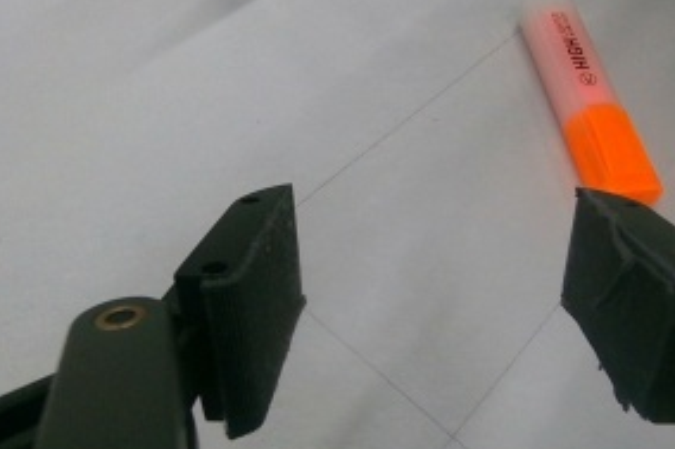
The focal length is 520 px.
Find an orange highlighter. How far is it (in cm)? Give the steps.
Location: (597, 127)
Edges: (558, 115), (611, 90)
Size in the image = sqrt((611 - 558)^2 + (115 - 90)^2) = 59 px
Real size: about 2.2 cm
Depth = focal length * real size / size in the image = 520 * 2.2 / 59 = 19.4 cm
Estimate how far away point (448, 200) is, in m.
0.186
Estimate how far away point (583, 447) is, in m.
0.143
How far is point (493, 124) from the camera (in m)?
0.207
